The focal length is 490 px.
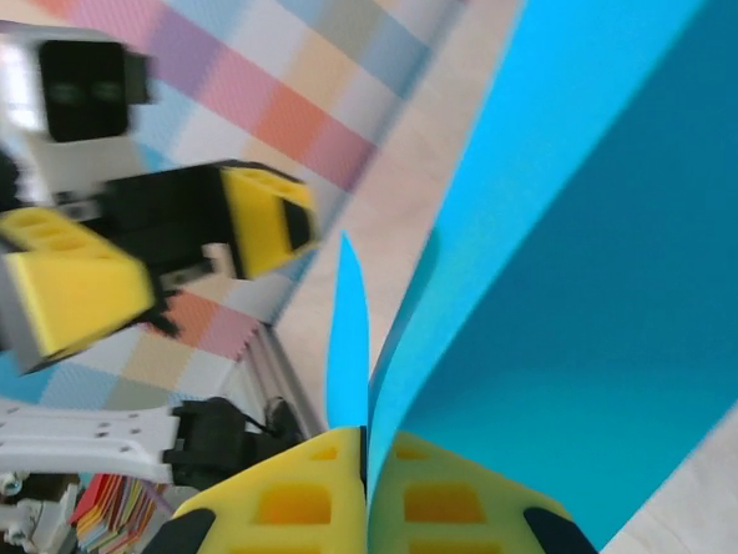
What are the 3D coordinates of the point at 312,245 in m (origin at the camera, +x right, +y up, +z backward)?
(-0.027, 0.015, -0.231)

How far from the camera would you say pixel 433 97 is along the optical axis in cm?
67.1

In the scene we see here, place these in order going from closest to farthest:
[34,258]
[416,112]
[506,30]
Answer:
[34,258]
[506,30]
[416,112]

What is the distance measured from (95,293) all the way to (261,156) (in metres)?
0.618

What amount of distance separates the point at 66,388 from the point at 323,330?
0.423m

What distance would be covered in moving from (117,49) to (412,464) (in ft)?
0.696

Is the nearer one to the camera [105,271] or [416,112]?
[105,271]

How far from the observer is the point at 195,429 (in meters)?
0.481

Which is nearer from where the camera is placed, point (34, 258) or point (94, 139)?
point (34, 258)

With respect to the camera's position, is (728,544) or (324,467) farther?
(728,544)

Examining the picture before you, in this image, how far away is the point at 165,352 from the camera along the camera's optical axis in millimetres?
790

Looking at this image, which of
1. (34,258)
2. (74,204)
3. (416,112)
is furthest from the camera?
(416,112)

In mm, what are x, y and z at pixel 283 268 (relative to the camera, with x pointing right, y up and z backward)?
(-144, 14, -822)

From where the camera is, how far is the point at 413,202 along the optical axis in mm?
602

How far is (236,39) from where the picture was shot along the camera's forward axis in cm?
66.3

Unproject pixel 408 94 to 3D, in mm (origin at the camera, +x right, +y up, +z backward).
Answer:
(62, 289, -771)

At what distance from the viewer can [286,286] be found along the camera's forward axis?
2.741 feet

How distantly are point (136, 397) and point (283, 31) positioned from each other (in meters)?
0.615

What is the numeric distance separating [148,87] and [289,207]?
0.278 ft

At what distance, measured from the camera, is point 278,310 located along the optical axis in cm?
83.9

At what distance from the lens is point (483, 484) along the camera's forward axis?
0.069 m

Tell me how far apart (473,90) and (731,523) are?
0.498 metres

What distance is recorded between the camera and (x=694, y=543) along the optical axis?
0.257 meters
